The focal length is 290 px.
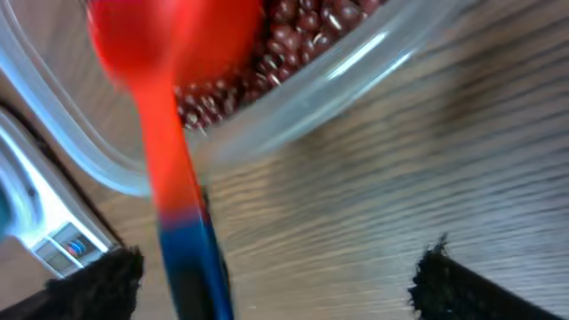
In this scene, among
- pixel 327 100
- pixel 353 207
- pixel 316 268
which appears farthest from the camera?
pixel 316 268

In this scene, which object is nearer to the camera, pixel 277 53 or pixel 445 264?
pixel 445 264

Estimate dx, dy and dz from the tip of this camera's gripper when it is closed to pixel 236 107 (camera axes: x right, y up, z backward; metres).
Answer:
(-0.019, 0.056, -0.023)

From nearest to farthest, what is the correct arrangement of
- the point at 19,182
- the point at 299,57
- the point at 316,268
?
1. the point at 299,57
2. the point at 316,268
3. the point at 19,182

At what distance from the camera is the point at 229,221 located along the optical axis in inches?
8.06

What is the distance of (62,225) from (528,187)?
13.90 inches

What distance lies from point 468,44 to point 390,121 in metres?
0.041

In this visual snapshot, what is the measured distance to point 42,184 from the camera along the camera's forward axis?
25.6 cm

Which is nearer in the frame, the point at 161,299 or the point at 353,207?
the point at 353,207

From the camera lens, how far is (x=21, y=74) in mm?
108

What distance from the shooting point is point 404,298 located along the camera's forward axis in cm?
16.8

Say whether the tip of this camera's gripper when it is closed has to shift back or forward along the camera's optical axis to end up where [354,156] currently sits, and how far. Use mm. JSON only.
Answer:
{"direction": "forward", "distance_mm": 50}

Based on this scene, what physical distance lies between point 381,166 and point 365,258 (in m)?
0.060

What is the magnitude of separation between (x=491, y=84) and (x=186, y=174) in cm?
11.6

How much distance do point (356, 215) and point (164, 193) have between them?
0.111 meters

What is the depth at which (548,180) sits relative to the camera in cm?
11.4

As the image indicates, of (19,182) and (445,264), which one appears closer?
(445,264)

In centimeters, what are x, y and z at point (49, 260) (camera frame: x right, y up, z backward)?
(-27.3, -12.0, -33.5)

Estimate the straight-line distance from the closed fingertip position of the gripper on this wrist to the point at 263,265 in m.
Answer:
0.122

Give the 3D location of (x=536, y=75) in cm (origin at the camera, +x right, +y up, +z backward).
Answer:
(9.2, 3.0, -10.3)

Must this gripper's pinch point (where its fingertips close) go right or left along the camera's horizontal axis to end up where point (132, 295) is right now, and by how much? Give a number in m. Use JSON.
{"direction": "left", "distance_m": 0.047}

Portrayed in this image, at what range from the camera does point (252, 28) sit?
0.099 metres

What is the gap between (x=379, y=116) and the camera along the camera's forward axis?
13.2cm

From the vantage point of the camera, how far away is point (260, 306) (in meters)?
0.231

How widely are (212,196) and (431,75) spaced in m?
0.151

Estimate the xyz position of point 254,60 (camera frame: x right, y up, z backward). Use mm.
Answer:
(-10, 37, -109)

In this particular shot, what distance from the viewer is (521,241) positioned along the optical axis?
0.419 ft
